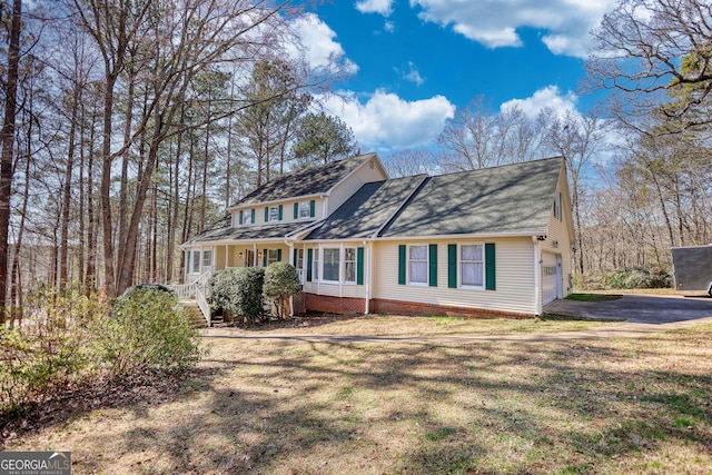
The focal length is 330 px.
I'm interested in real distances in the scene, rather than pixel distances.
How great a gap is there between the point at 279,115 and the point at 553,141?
21785 mm

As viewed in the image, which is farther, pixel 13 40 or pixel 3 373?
pixel 13 40

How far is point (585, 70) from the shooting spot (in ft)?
35.9

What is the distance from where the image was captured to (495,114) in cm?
2723

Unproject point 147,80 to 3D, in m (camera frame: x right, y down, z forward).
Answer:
(-7.19, -5.41, 11.53)

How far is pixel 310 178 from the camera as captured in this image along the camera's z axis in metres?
19.9

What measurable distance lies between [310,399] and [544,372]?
3.68 meters

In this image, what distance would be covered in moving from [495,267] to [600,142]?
884 inches

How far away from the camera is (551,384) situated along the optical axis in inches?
190

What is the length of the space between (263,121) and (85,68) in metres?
13.2

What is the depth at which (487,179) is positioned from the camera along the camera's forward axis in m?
14.0

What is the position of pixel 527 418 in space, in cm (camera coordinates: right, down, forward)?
(199, 210, 387)

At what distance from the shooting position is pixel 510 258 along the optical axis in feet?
34.2

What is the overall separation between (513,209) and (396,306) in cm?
544

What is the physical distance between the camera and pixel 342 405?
180 inches

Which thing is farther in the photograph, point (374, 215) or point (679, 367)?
point (374, 215)

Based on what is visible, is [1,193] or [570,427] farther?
[1,193]

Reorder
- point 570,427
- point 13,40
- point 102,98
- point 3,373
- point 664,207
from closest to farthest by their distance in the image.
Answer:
point 570,427
point 3,373
point 13,40
point 102,98
point 664,207

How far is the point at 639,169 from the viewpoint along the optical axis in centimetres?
2192

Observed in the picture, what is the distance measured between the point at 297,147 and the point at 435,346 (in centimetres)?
2128

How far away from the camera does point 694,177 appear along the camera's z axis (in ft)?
60.2

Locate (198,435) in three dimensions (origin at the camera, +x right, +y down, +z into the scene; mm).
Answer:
(-1857, 2336, 3945)

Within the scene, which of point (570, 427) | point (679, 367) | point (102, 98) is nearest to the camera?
point (570, 427)
